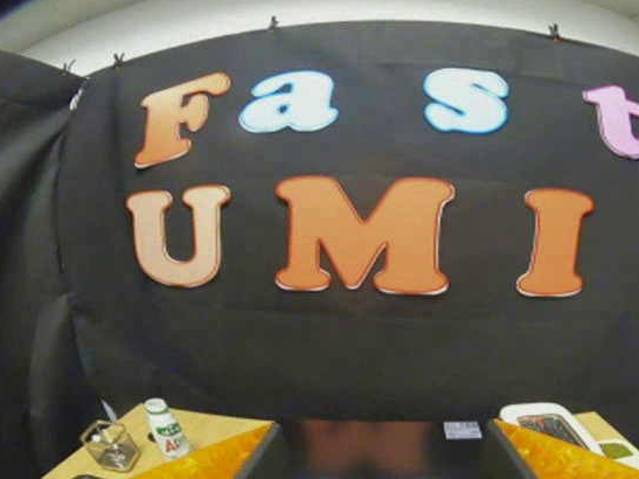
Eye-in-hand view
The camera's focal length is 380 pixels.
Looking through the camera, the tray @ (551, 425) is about 535 millimetres away.
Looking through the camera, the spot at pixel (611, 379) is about 652 millimetres away.
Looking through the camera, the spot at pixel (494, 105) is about 735 millimetres away.
